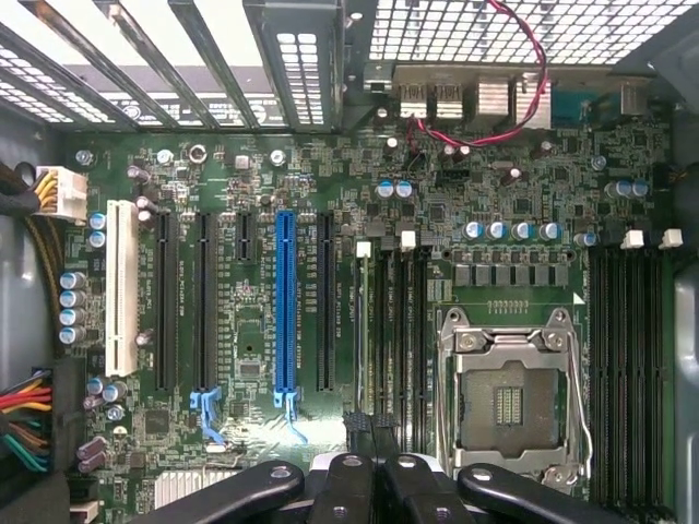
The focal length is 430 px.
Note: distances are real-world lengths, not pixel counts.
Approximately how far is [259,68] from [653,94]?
20.5cm

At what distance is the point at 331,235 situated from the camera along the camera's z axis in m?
0.218

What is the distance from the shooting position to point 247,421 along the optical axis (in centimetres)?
22.4

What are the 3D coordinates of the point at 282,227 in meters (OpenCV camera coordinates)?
(-0.034, -0.020, 0.218)

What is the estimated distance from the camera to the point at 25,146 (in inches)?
8.09

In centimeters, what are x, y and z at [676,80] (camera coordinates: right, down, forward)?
(14.1, -8.0, 18.2)

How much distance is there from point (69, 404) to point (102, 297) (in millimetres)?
54

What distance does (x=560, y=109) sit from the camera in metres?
0.226

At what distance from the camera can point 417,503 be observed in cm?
8.0

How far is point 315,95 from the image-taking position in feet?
0.589

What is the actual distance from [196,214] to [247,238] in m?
0.028

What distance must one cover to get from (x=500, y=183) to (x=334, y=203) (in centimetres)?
9.0

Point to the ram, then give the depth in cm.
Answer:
(362,326), 22.5 cm

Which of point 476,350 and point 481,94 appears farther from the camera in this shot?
point 476,350

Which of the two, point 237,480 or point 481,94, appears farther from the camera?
point 481,94

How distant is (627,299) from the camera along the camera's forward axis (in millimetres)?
230

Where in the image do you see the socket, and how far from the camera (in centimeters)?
(505, 404), 22.6 centimeters

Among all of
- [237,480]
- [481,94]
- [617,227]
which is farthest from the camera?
[617,227]

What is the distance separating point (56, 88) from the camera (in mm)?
174
